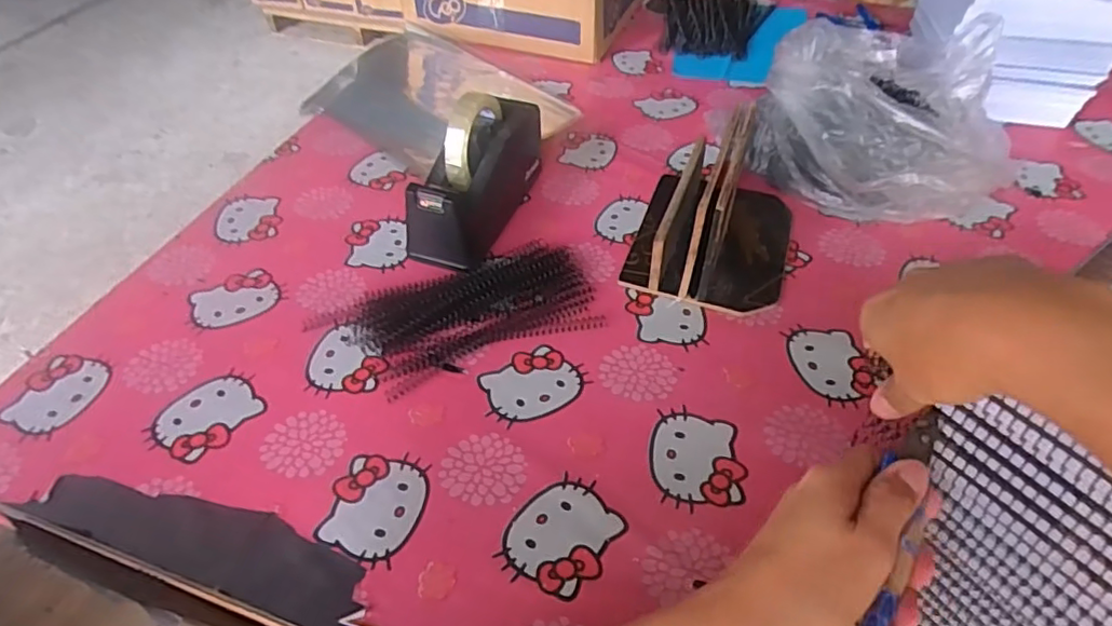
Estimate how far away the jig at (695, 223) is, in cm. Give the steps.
Endpoints: (741, 105), (741, 315)
Physical size ≈ 21.0 cm
Size in the image = 315 - 105 = 210 px
Focal length ≈ 630 px
Depth = focal length · physical size / size in the image = 630 · 21.0 / 210 = 63.0 cm
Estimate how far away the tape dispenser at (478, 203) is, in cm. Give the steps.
Endpoints: (524, 102), (421, 262)
Physical size ≈ 20.3 cm
Size in the image = √((524 - 421)² + (262 - 102)²) = 190 px
Depth = focal length · physical size / size in the image = 630 · 20.3 / 190 = 67.3 cm
